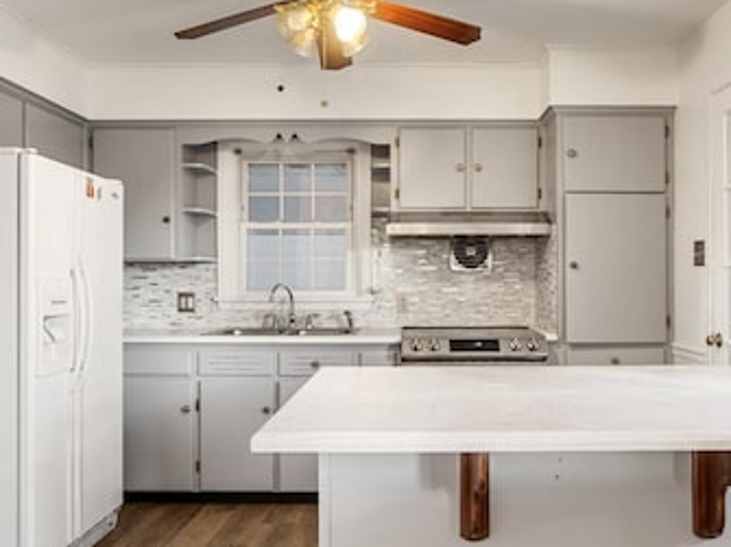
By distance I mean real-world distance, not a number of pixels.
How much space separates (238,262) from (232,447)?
1248 millimetres

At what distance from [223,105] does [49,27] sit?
3.28 ft

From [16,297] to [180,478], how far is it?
1.67 meters

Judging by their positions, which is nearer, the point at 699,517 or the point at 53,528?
the point at 699,517

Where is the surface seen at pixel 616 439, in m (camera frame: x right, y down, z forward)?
(0.45, 0.30, 1.28)

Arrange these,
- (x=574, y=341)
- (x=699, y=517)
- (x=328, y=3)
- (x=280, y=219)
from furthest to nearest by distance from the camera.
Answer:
(x=280, y=219)
(x=574, y=341)
(x=328, y=3)
(x=699, y=517)

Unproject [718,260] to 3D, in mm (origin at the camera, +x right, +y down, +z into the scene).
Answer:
(1685, -62, 3379)

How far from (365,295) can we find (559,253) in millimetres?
1325

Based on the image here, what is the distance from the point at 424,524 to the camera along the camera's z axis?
1598 millimetres

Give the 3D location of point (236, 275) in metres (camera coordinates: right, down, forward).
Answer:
(-0.82, 0.02, 4.80)

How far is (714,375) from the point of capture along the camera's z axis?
205 centimetres

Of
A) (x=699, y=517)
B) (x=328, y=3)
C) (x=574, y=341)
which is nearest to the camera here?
(x=699, y=517)

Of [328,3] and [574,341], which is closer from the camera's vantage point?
[328,3]

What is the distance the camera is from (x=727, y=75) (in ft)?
10.7

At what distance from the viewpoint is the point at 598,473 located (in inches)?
62.5

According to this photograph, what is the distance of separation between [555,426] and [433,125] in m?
3.25

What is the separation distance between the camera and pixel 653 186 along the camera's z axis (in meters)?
3.98

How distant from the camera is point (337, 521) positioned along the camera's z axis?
5.25ft

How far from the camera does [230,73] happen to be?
4449 millimetres

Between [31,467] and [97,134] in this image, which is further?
[97,134]

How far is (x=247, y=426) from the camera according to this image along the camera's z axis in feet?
13.5

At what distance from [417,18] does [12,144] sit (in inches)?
83.8

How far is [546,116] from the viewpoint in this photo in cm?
423
